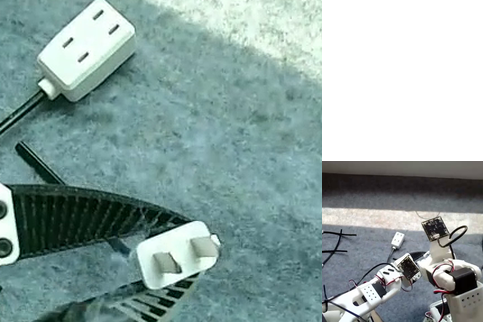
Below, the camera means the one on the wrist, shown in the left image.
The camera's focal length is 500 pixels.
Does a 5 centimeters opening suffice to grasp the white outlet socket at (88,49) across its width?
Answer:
Yes
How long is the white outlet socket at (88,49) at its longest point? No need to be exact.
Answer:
6 centimeters
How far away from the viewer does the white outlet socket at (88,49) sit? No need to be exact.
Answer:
27 centimeters
